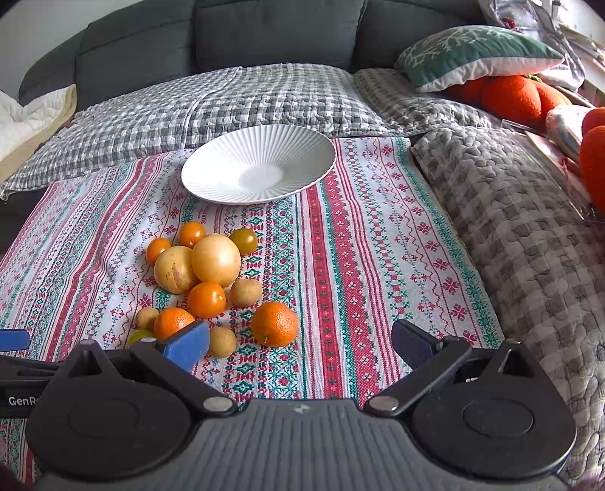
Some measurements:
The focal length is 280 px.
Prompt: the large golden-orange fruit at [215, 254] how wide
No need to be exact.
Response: 0.05 m

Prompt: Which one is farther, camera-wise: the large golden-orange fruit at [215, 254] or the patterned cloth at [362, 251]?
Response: The patterned cloth

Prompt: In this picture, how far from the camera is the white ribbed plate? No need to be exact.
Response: 0.41 m

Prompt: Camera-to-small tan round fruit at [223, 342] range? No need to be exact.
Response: 0.21 m

